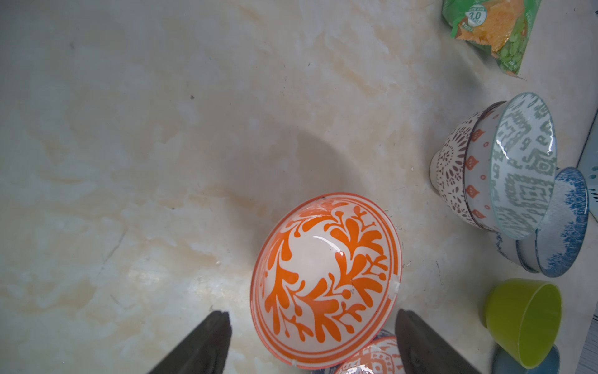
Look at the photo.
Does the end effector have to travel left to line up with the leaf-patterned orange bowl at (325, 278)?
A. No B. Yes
A. No

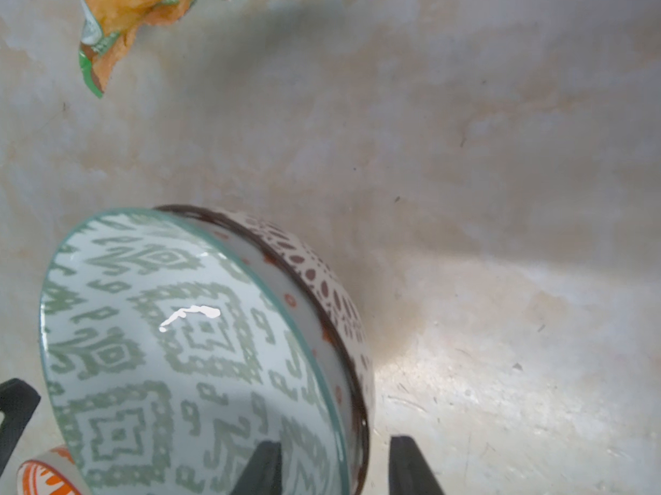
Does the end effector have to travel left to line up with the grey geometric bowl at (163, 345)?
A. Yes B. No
A. Yes

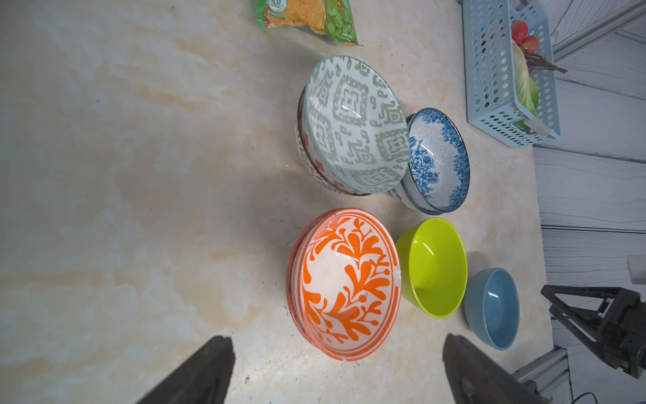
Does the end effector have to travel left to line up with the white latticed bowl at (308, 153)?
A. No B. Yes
B. Yes

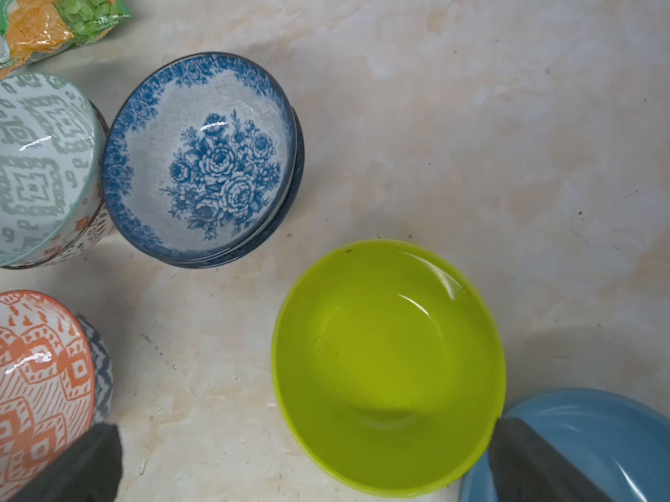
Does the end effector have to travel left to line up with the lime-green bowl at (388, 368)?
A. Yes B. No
B. No

